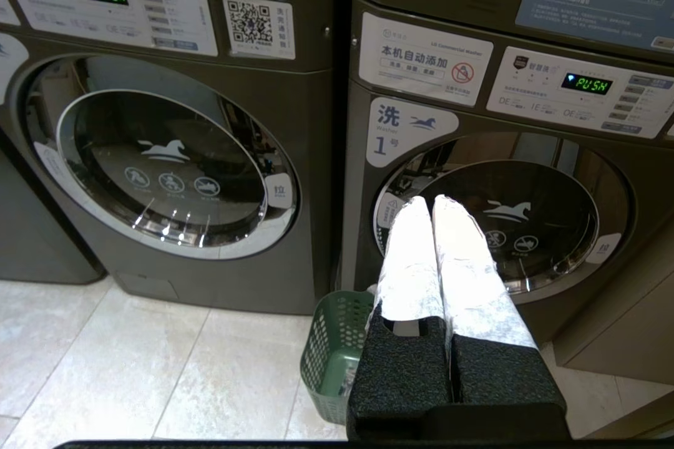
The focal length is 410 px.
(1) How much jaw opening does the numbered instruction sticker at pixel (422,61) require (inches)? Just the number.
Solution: 3.9
